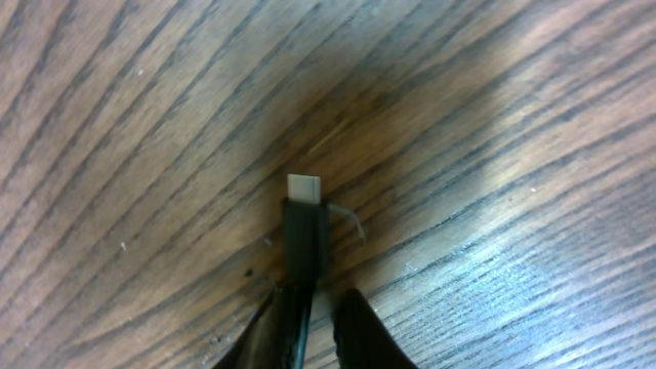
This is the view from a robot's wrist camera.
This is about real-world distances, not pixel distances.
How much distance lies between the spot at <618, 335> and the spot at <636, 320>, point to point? 0.6 cm
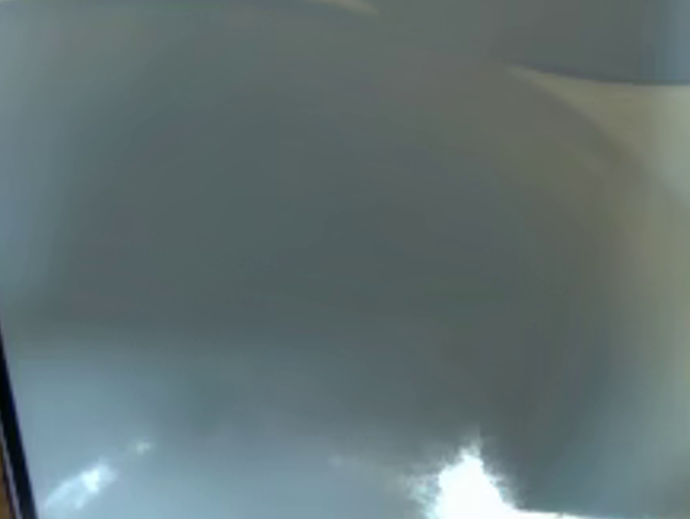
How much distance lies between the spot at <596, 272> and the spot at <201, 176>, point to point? 3.0 cm
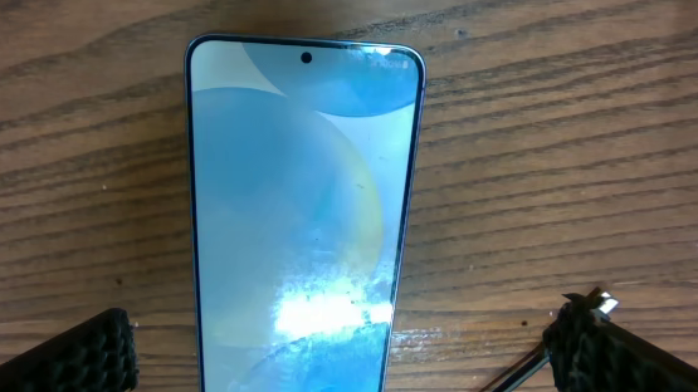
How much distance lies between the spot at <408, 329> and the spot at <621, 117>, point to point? 11.4 cm
